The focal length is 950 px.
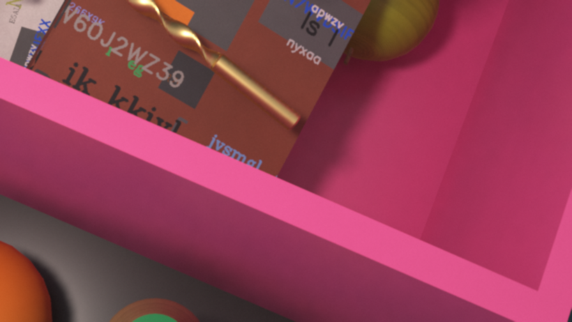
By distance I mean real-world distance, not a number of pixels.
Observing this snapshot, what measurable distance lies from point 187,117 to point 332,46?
0.265 feet

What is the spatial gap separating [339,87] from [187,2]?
0.479 ft

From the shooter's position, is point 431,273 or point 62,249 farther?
point 62,249

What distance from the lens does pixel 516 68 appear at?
48.8 cm

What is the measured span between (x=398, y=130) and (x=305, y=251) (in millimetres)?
228

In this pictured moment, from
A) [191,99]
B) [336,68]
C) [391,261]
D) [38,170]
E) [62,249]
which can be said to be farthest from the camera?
[336,68]

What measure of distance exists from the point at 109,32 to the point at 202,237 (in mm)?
104

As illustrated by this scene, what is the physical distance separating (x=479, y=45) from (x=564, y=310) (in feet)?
0.943

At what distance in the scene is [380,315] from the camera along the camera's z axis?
401mm

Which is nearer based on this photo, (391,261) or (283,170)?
(391,261)

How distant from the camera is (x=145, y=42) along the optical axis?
0.432 meters

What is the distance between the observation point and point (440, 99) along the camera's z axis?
565mm

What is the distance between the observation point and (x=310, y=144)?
0.547 metres

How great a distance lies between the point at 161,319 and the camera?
398mm

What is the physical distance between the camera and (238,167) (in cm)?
31.4

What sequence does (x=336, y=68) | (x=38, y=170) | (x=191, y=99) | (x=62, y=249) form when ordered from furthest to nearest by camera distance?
(x=336, y=68) → (x=62, y=249) → (x=191, y=99) → (x=38, y=170)

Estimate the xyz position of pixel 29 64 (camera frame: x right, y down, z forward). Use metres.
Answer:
(-0.117, -0.044, 0.433)

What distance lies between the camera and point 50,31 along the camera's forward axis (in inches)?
16.67

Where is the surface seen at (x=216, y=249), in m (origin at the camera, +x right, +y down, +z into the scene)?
(-0.030, 0.038, 0.411)

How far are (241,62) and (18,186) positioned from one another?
0.415 feet

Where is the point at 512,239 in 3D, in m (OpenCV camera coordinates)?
(0.089, 0.031, 0.369)

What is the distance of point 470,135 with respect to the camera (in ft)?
1.728

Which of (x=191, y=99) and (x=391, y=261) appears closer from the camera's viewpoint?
(x=391, y=261)
